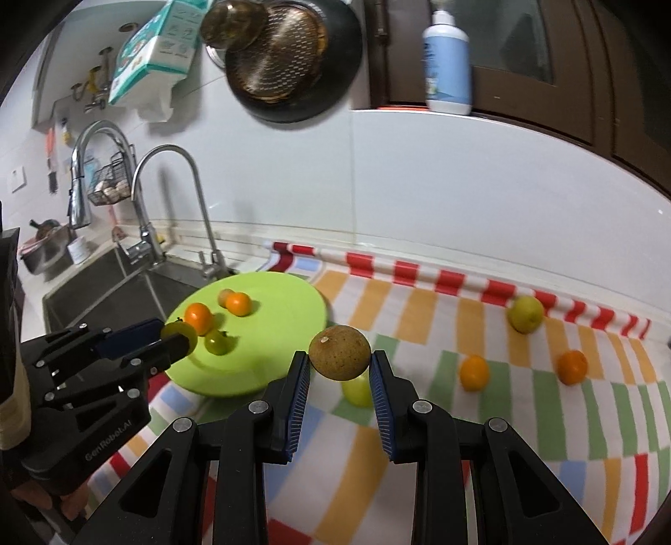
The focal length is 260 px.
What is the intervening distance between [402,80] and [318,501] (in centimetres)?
50.5

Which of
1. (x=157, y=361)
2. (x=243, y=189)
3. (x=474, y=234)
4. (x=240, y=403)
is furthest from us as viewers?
(x=243, y=189)

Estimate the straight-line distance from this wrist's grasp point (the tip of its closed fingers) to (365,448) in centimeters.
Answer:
11.5

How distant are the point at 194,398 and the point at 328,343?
0.207m

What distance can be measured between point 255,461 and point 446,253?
35.2 cm

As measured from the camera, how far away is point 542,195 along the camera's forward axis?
9.39 inches

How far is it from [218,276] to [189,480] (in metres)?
0.418

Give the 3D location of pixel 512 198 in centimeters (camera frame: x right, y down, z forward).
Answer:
(22.2, -11.6, 26.2)

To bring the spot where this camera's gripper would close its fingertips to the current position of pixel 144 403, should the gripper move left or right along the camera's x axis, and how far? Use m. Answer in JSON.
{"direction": "left", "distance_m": 0.093}

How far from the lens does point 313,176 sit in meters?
0.365

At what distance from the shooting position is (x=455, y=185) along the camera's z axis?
0.950ft

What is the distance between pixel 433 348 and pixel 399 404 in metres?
0.217

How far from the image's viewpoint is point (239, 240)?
0.485 metres

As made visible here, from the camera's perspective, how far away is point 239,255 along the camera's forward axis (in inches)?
19.26

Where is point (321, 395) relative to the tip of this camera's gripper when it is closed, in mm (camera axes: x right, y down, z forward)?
(-17, 66, 105)

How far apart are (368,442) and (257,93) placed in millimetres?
434

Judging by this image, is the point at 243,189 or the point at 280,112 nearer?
the point at 280,112

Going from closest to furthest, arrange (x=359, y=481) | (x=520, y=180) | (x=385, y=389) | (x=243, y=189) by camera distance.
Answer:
1. (x=385, y=389)
2. (x=359, y=481)
3. (x=520, y=180)
4. (x=243, y=189)

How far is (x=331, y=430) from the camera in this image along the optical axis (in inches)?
7.96

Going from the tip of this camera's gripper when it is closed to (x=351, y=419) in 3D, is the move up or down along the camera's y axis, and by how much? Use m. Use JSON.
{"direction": "down", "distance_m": 0.081}

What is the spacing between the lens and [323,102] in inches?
10.94

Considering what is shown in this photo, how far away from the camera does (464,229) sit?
31.6cm

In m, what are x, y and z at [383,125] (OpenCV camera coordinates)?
(0.057, -0.211, 0.282)

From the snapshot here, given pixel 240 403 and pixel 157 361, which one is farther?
pixel 240 403

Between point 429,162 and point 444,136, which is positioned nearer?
point 444,136

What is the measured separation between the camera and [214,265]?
0.412 metres

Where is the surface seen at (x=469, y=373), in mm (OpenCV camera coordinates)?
(125, 81, 216)
